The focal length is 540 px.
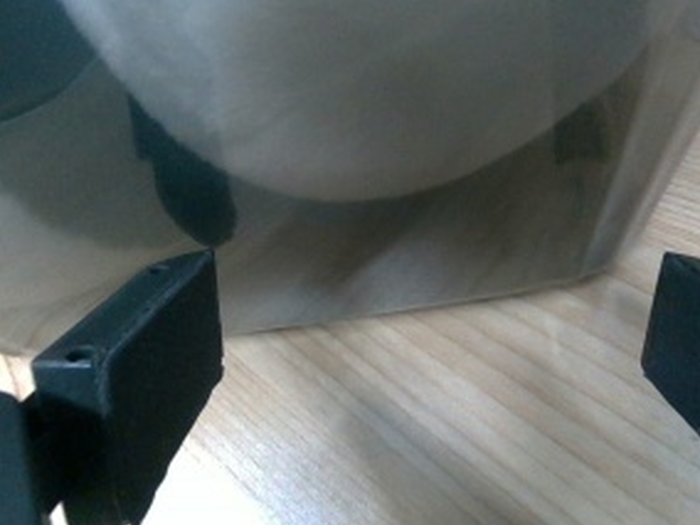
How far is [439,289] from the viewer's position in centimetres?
13.0

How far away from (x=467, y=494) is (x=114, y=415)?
0.079 m

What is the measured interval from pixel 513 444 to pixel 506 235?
5.0 cm

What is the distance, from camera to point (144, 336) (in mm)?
71

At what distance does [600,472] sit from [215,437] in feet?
0.298

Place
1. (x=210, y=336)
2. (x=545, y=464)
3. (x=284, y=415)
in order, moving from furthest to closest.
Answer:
1. (x=284, y=415)
2. (x=545, y=464)
3. (x=210, y=336)

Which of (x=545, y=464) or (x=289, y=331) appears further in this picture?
(x=289, y=331)

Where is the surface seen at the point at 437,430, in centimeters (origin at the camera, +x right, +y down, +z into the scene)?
(2.0, 3.9, 12.3)

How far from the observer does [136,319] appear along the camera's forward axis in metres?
0.072

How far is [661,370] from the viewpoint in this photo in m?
0.088

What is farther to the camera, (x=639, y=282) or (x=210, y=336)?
(x=639, y=282)

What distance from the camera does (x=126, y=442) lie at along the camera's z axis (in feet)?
0.221

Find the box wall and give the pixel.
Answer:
(351, 245)

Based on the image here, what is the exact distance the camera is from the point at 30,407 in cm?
6.5

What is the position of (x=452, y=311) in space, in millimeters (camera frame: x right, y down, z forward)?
(27, 13, 137)

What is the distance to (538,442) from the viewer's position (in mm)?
115

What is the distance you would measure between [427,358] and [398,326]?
12 millimetres

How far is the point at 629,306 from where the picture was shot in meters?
0.125
